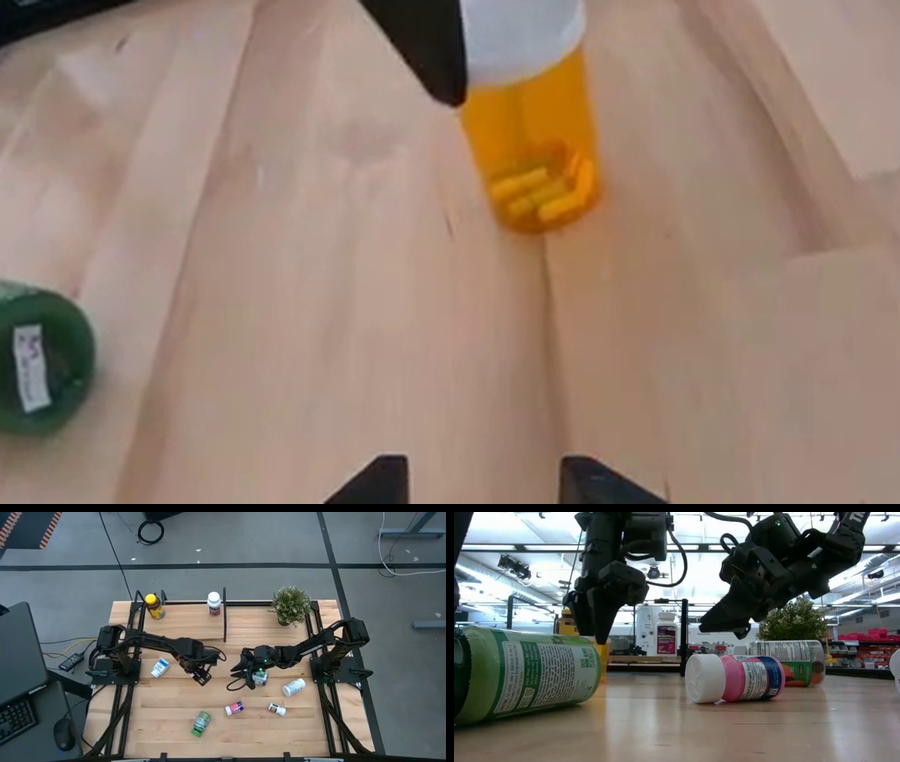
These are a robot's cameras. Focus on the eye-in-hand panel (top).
How far apart are the fingertips and the upright amber bottle at (524, 106)? Answer in a sentence.
The gap from the gripper tips to the upright amber bottle at (524, 106) is around 0.147 meters.
